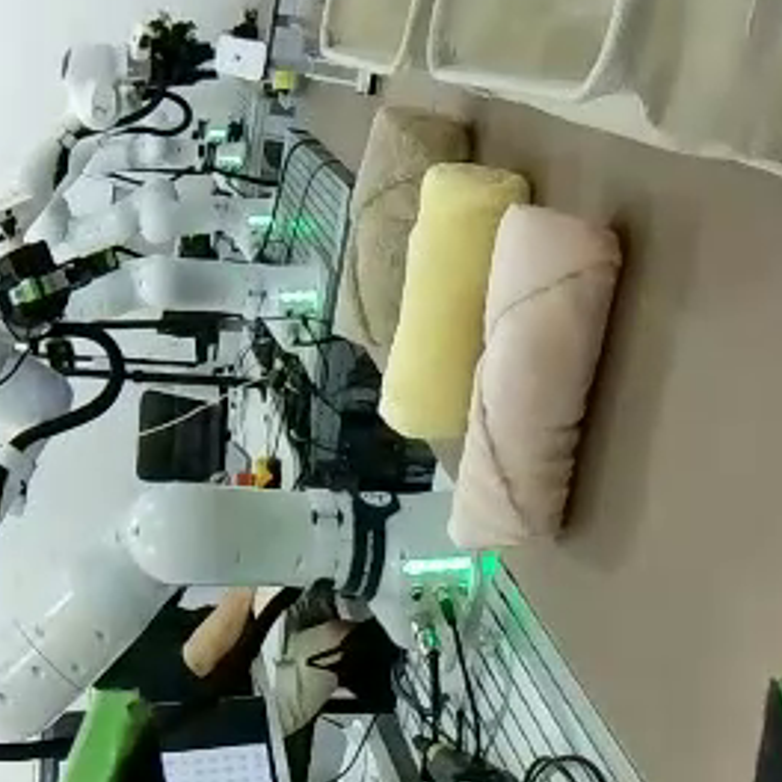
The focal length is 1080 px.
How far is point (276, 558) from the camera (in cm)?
113.7
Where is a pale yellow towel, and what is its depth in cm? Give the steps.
Pixel: (460, 199)
Endpoints: (408, 433), (482, 167)
Size in pixels = √((482 - 408)² + (433 - 167)²) = 276 px
Real size ≈ 21.2 cm
Distance = focal length × real size / size in pixels = 1080 × 21.2 / 276 = 83.0 cm
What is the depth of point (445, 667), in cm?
123.8
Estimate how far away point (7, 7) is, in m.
4.045
